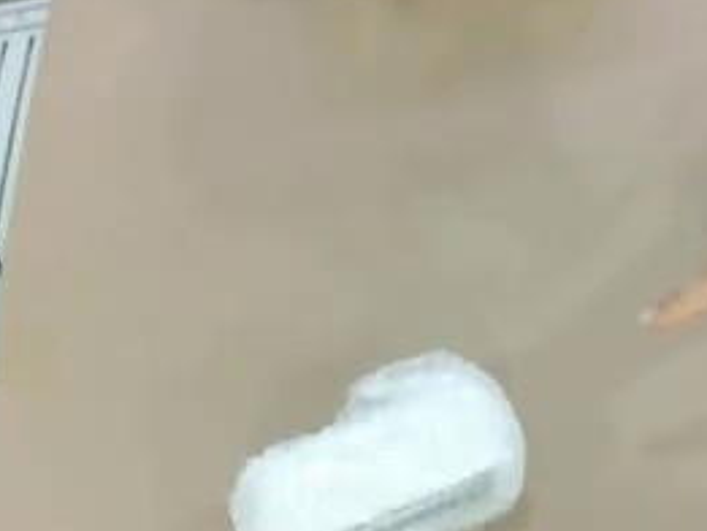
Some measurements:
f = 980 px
**Please tell me the depth of the bubble-wrapped clock @ (380,478) as seen from the camera.**
0.460 m

**Would pixel (367,142) be more than 2 m from the camera in this shot?**
nope

**Please verify whether the lens is less than 1 m from pixel (131,169).**
yep

**Can you tell if pixel (689,459) is more than 0.2 m away from the camera?**
yep

